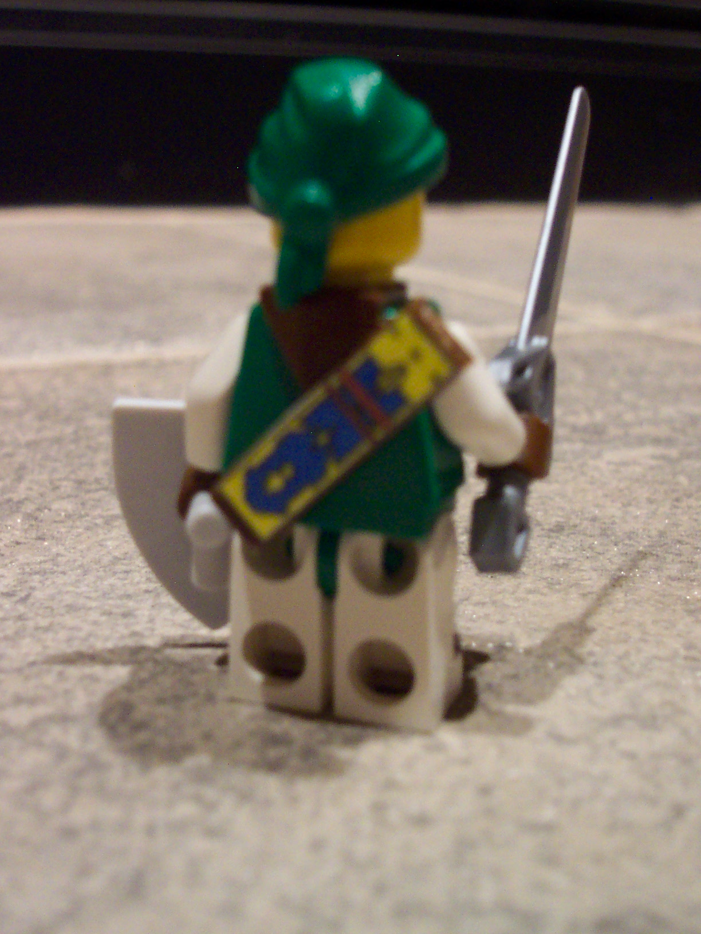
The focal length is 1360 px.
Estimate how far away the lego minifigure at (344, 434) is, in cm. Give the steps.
Edges: (419, 100), (260, 702)
Real size ≈ 4.4 cm
Apparent size = √((419 - 260)² + (702 - 100)²) = 623 px
Depth = focal length × real size / apparent size = 1360 × 4.4 / 623 = 9.6 cm
